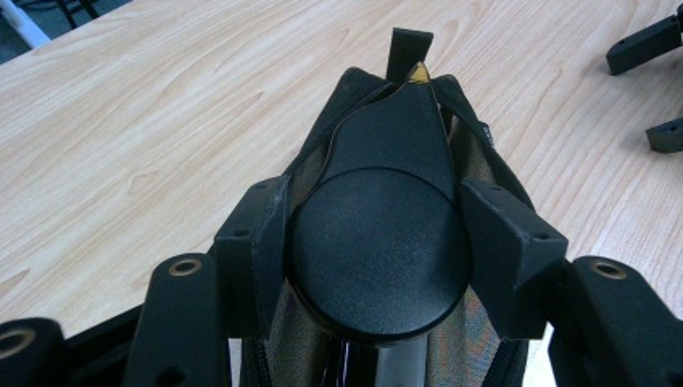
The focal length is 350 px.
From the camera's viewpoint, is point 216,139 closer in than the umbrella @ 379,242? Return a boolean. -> False
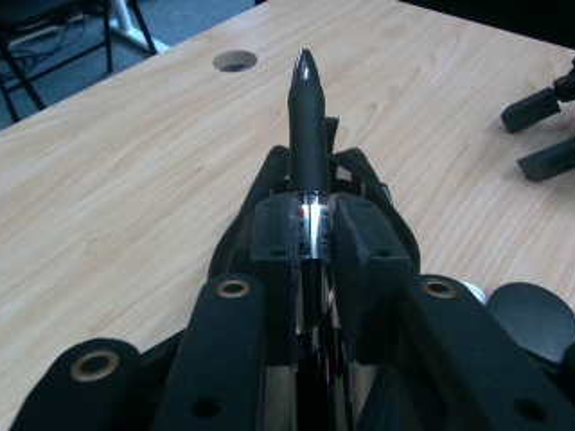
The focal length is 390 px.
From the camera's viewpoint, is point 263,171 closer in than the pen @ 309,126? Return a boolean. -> False
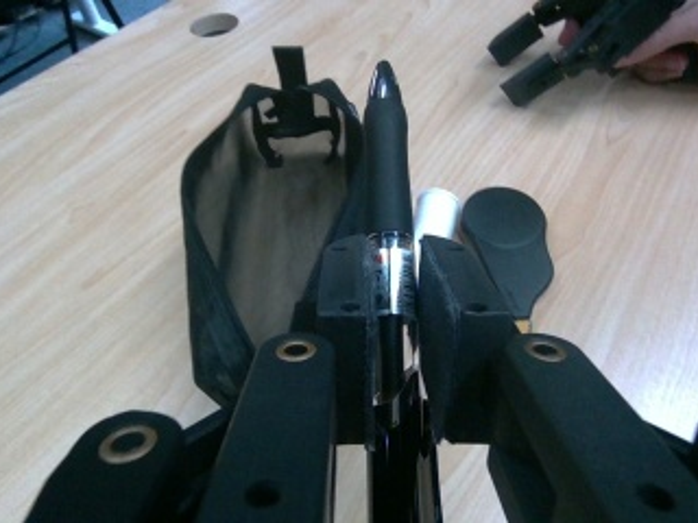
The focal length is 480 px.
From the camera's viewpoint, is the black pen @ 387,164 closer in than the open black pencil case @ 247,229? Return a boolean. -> True
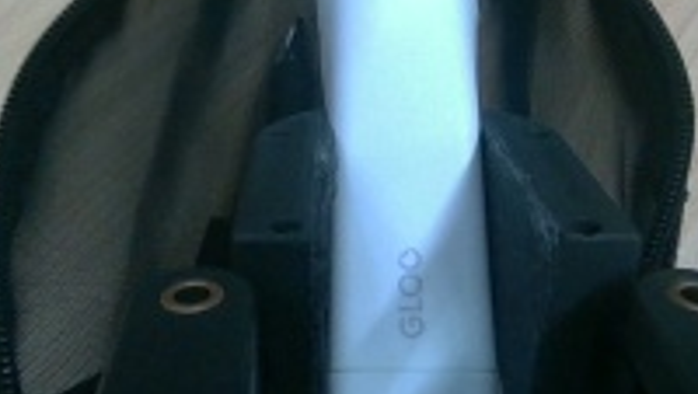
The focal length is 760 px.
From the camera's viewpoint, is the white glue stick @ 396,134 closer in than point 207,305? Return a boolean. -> False
